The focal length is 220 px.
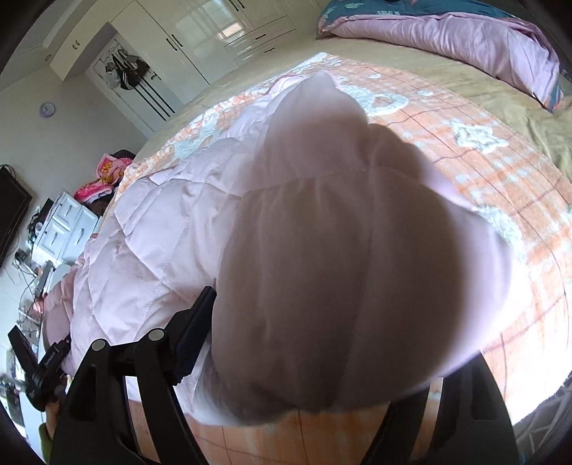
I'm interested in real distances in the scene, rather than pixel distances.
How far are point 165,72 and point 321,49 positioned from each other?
2174 millimetres

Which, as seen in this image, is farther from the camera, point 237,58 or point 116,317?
point 237,58

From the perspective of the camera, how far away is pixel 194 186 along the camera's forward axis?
14.5 cm

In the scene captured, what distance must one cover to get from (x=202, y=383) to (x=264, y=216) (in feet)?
0.269

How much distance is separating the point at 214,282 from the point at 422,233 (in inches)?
3.78

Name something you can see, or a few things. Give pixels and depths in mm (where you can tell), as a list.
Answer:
- padded jacket [150, 243]: 135 mm
- bright pink cloth [104, 179]
- tan bedsheet [465, 82]
- orange-and-white checked blanket [501, 172]

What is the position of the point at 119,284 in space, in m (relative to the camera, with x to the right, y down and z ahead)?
(-0.124, 0.037, 0.128)

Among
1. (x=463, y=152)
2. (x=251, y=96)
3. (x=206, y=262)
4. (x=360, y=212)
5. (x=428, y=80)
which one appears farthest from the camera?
(x=251, y=96)

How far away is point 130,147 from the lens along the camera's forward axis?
2.337 meters

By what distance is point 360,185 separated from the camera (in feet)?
0.273

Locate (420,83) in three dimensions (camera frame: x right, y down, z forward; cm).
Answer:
(21.8, -24.0, 23.6)

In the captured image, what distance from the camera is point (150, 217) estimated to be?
147 millimetres

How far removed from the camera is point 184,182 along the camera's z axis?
0.156 metres

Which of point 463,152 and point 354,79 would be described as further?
point 354,79

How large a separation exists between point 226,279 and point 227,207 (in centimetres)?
4.3

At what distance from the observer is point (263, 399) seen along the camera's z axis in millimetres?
63

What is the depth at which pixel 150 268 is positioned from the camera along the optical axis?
0.129 meters

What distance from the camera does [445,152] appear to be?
157mm
